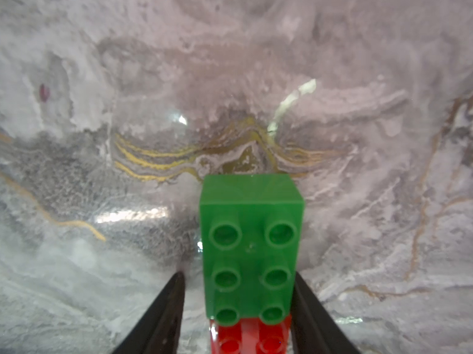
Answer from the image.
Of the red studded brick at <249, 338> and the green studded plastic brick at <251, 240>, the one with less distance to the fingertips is the red studded brick.
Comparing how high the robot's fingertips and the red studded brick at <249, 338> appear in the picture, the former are higher.
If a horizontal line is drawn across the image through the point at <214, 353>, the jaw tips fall above it.
